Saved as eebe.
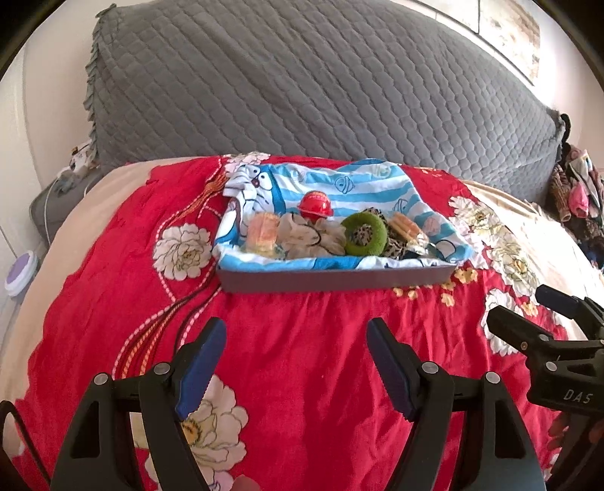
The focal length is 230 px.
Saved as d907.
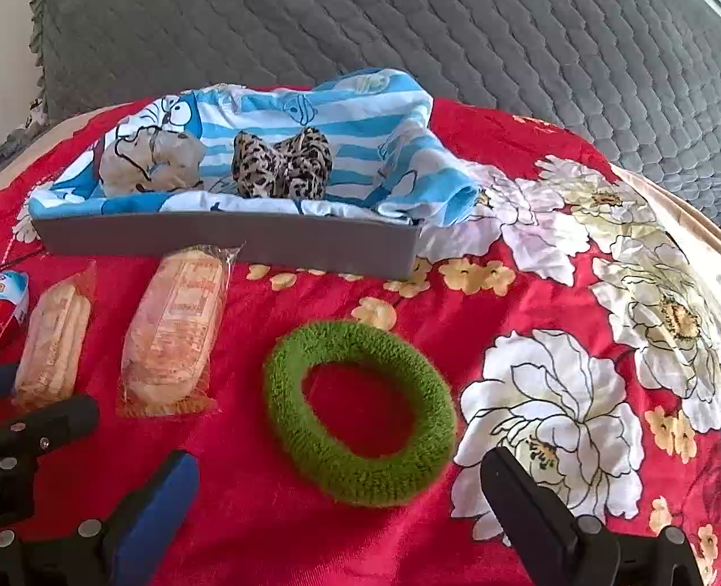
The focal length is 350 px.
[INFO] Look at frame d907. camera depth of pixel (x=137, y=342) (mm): 127
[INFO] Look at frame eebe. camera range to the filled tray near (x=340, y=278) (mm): 250
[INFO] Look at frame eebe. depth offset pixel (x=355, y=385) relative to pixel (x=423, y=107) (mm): -329
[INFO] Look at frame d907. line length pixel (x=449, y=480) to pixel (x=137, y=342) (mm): 141
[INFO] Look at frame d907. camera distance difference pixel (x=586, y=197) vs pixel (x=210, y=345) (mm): 132
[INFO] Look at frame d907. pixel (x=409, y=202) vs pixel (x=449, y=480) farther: pixel (x=409, y=202)
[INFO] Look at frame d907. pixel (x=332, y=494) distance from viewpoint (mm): 103
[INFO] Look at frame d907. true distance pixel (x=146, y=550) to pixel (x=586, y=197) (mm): 377
